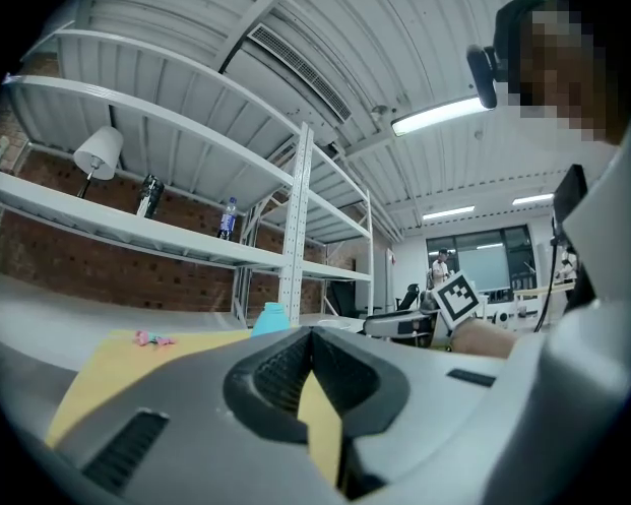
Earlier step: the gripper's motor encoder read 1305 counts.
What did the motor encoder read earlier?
1305 counts
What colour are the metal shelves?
The metal shelves are white.
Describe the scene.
A gripper is seen up close in a bright indoor room, above a table with a yellow surface. Metal shelves holding a few items stand in front of a brick wall on the left. Further back are large windows, people and a square black-and-white marker.
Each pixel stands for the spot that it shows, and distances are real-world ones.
Next, the distance between the spot at column 281, row 128 and the spot at column 232, row 232.
0.76 m
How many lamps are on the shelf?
Just one
